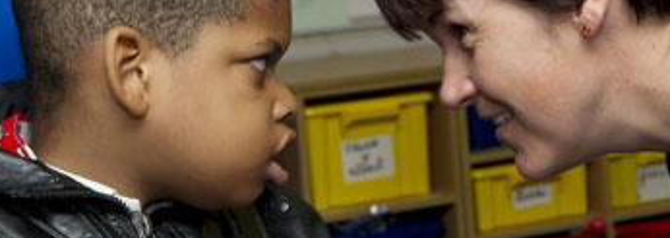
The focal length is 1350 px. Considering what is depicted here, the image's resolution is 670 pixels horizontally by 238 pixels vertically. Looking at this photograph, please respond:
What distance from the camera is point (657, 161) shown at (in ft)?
9.80

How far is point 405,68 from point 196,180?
1476 millimetres

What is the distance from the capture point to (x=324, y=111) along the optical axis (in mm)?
2697

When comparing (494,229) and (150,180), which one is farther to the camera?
(494,229)

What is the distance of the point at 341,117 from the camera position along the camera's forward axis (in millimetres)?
2723

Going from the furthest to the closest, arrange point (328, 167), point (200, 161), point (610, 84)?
1. point (328, 167)
2. point (200, 161)
3. point (610, 84)

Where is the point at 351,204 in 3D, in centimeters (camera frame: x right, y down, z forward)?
(3, 17, 277)

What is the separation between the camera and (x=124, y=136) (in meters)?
1.32

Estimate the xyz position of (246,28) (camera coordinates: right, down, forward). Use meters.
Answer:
(-0.09, -0.09, 1.34)

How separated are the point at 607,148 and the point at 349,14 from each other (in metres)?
1.88

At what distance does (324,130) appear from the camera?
8.90 feet

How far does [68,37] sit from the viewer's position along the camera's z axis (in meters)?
1.32

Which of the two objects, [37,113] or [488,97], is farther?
[37,113]

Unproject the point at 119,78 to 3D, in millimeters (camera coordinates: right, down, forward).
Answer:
(-203, -39, 1301)

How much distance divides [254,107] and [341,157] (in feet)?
4.66

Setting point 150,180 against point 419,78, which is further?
point 419,78

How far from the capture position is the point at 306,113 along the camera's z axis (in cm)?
268

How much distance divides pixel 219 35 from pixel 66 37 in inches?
5.7

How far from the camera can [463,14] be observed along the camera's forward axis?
1126 mm

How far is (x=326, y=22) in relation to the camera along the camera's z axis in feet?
9.88

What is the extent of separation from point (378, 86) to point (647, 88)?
1.62m

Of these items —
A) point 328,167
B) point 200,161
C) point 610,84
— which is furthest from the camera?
point 328,167

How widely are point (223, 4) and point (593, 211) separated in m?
1.83
